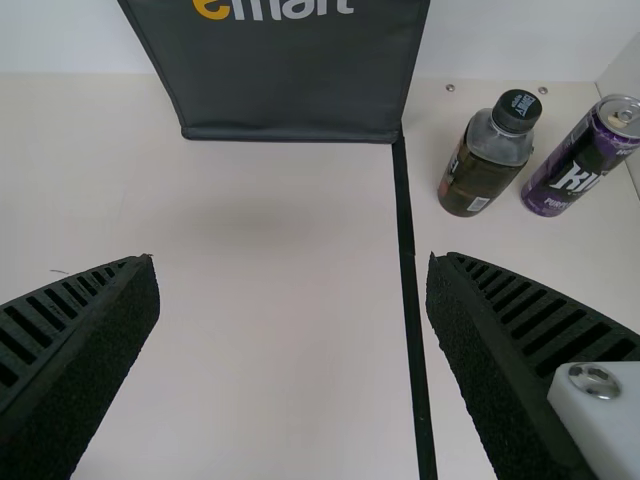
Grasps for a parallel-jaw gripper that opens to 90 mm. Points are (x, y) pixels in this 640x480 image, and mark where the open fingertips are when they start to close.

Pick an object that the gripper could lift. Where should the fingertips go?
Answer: [[471, 113], [543, 140]]

